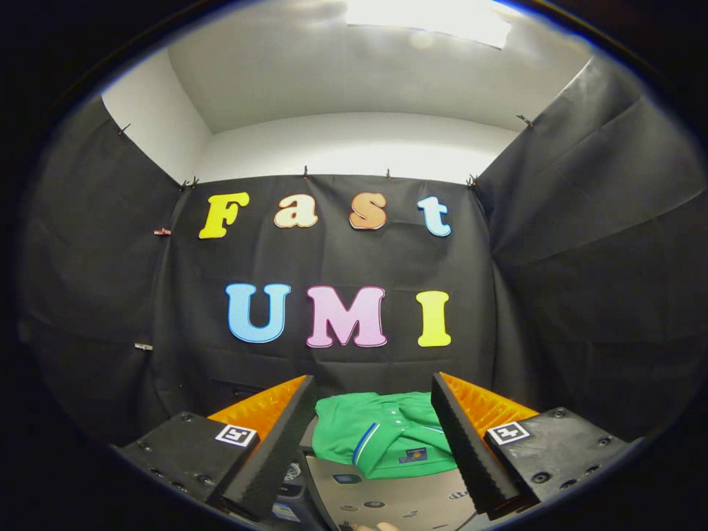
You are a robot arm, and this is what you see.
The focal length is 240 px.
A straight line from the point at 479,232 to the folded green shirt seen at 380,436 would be 1.302 m long.
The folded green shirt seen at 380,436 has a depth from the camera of 0.293 m.
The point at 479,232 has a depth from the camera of 1.258 m.
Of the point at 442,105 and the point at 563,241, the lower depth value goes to the point at 563,241.
